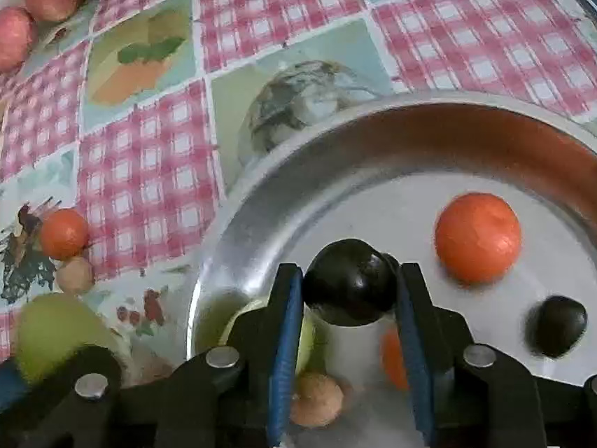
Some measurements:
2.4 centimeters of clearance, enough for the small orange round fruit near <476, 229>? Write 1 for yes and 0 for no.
0
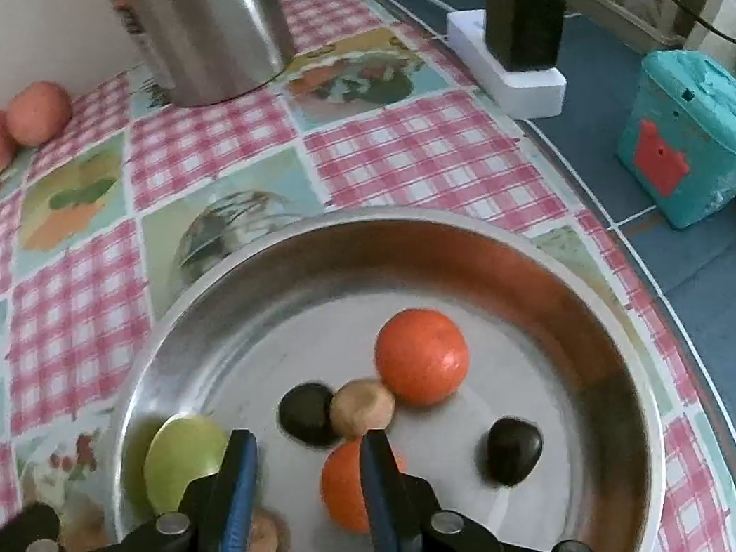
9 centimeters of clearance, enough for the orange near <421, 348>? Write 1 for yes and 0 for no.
1
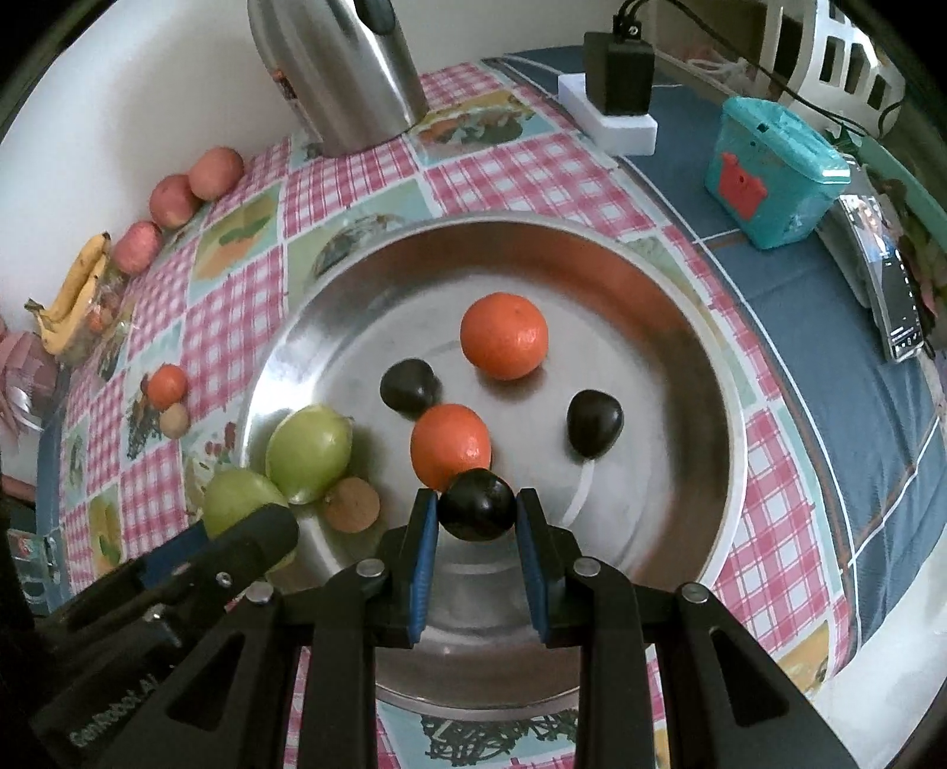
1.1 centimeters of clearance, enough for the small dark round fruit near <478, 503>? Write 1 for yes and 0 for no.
0
